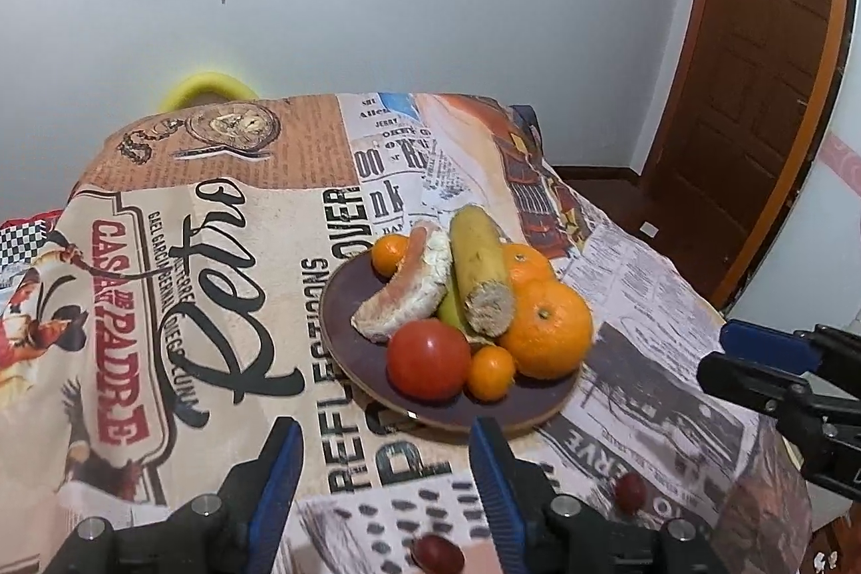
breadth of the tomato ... 4.8 centimetres
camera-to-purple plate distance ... 25.0 centimetres
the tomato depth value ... 22.4 centimetres
